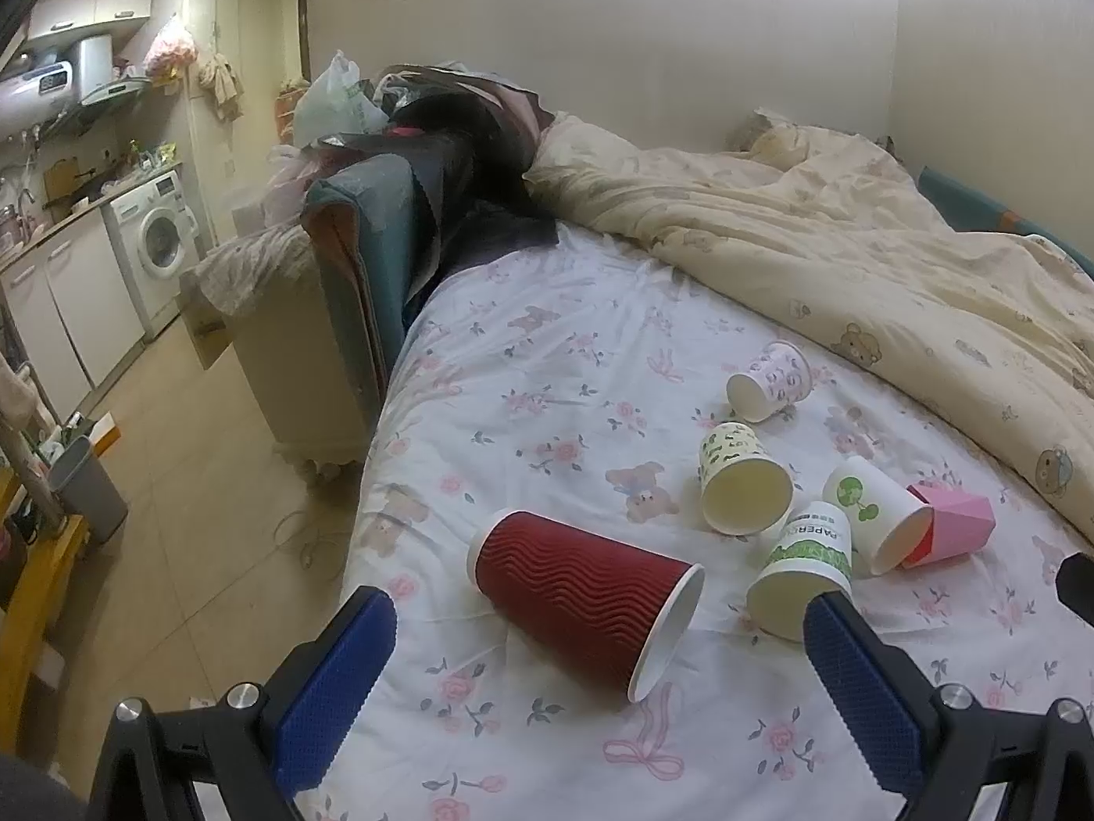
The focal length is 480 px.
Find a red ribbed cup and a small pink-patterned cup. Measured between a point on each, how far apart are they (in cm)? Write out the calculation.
Red ribbed cup: at (615, 607), depth ≈ 23.0 cm
Small pink-patterned cup: at (775, 381), depth ≈ 43.4 cm
Difference across the image ≈ 21.6 cm
Depth difference = 43.4 - 23.0 = 20.4 cm
Straight-line distance = sqrt(difference across the image^2 + depth difference^2) = sqrt(21.6^2 + 20.4^2) = 29.7 cm
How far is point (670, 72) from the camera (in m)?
1.188
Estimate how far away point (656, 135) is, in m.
1.341
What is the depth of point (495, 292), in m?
0.597
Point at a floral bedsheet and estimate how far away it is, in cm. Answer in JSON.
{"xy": [493, 798], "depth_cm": 20.3}
